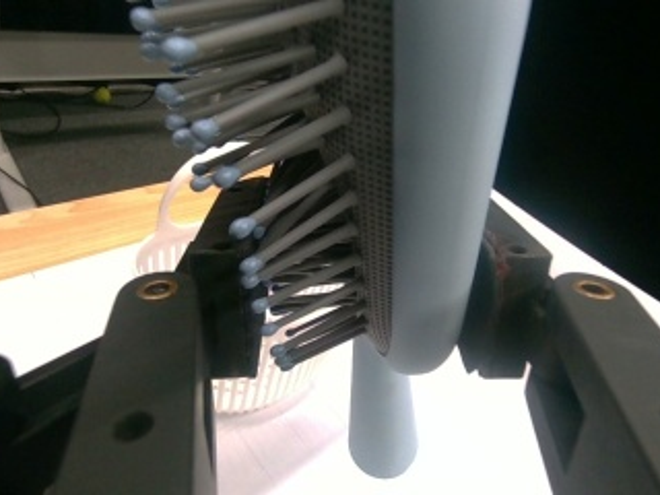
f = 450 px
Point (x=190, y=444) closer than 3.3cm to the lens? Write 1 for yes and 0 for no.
0
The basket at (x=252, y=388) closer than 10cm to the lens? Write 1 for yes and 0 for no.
0
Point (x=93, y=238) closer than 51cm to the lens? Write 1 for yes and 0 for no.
1
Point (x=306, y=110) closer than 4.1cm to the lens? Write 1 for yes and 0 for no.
0
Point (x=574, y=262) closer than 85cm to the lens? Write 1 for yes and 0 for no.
1
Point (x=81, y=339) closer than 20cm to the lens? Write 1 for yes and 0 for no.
0
